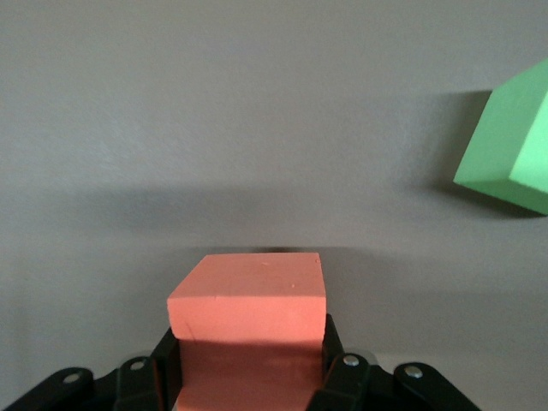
1. How far from the spot at pixel (437, 99) is the spot at pixel (296, 366)? Give it in millimeters.
167 mm.
2. In three-dimensional space, how far apart are the spot at pixel (500, 18) and the spot at pixel (277, 291)? Give it in millimeters.
200 mm.
3. Quick one: depth of the spot at pixel (461, 223)? Give it in millimeters.
199 mm.
